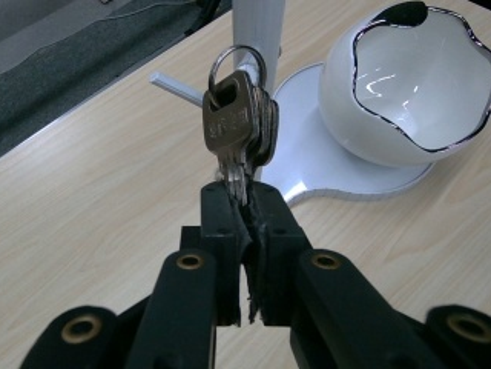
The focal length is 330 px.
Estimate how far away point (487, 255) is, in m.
0.282
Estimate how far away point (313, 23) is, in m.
0.430
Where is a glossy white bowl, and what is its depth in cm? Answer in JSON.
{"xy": [410, 85], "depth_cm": 31.3}
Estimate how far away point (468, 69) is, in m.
0.279
